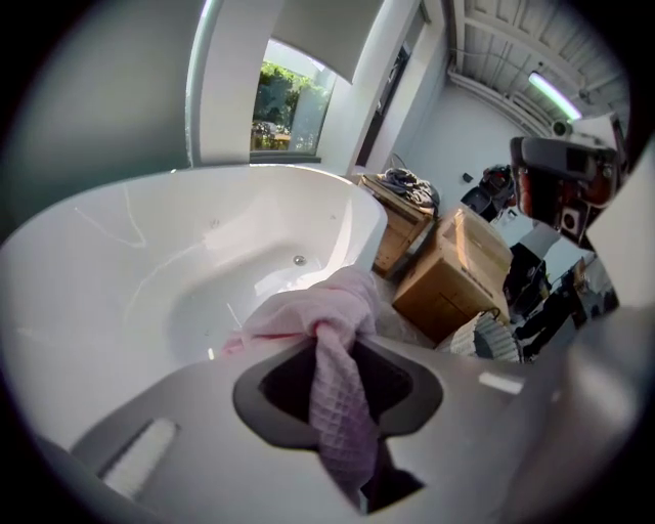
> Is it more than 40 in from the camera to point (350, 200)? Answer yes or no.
No
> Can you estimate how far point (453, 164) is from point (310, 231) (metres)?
3.015 m
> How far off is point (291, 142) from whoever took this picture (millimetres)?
985 mm
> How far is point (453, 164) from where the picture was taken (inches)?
79.8 in
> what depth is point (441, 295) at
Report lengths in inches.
25.2 in
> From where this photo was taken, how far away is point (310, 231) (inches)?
33.1 in
